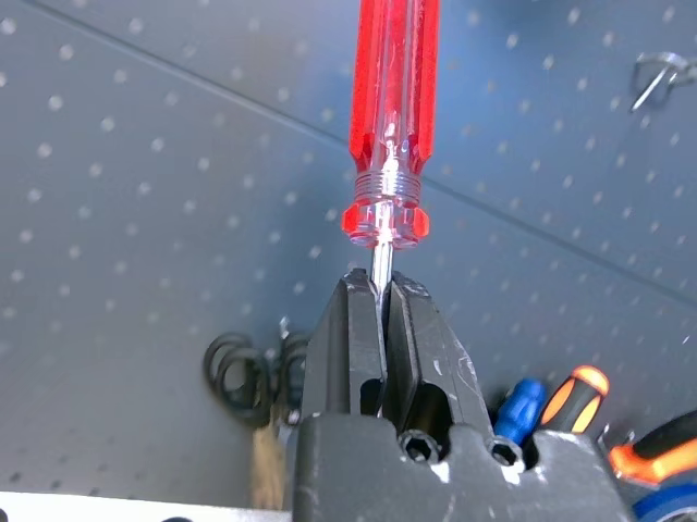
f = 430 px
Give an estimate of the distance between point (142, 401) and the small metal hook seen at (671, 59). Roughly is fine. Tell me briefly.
Just about 37 cm.
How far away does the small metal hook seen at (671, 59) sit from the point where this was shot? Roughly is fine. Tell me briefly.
It's 24 cm away.
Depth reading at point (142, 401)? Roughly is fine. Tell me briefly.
The depth is 27 cm.
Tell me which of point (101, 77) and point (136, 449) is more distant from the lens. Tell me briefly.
It's point (136, 449).
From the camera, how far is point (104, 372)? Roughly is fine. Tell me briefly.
It's roughly 26 cm from the lens.
